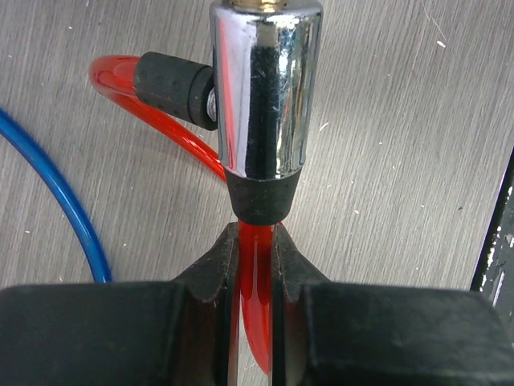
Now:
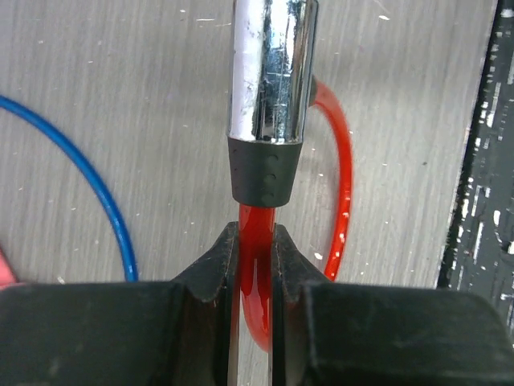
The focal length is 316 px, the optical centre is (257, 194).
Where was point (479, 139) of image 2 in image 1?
[511, 188]
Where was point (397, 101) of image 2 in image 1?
[442, 139]
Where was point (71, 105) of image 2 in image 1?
[33, 85]
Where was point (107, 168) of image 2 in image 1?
[84, 179]
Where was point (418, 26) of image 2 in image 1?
[471, 60]
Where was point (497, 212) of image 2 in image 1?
out of view
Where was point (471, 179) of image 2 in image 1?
[499, 228]
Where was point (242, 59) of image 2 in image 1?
moved
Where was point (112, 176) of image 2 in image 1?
[90, 191]
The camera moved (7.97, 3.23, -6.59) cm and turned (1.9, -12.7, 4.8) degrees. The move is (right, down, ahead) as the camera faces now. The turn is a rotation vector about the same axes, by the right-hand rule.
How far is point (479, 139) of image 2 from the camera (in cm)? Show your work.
Same point in image 1: (511, 188)
Lens distortion: small
With the camera's turn undone = (511, 188) rotated by (-1.9, 12.7, -4.8) degrees = (652, 168)
Parallax in x = 652 − 479 = 173 px
Pixels from centre = 652 − 257 = 395 px
Depth = (focal length × move right − pixels from centre × move ahead) / parallax = (316 × 7.97 − 395 × (-6.59)) / 173 = (2518.52 − (-2603.05)) / 173 = 5121.57 / 173 = 29.6 cm
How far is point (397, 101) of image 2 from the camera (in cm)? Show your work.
Same point in image 1: (442, 139)
Lens distortion: small
With the camera's turn undone = (442, 139) rotated by (-1.9, 12.7, -4.8) degrees = (544, 120)
Parallax in x = 544 − 397 = 147 px
Pixels from centre = 544 − 257 = 287 px
Depth = (focal length × move right − pixels from centre × move ahead) / parallax = (316 × 7.97 − 287 × (-6.59)) / 147 = (2518.52 − (-1891.33)) / 147 = 4409.85 / 147 = 30.0 cm
